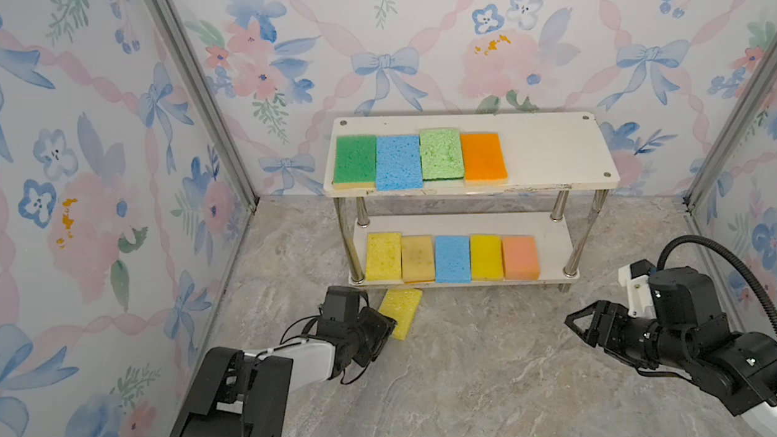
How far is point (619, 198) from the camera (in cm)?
124.8
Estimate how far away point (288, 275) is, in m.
1.08
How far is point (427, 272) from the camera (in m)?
0.98
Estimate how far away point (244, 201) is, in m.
1.24
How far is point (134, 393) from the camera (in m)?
0.80
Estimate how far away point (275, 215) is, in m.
1.20
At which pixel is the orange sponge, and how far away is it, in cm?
(484, 163), 77.8 cm
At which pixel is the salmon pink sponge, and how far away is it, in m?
(520, 254), 1.012 m
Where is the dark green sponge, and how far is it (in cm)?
(355, 163), 77.0 cm
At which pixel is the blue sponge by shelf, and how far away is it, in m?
(399, 162), 0.782 m
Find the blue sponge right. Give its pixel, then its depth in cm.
(452, 254), 101.9 cm
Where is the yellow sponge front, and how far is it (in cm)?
(486, 261), 100.1 cm
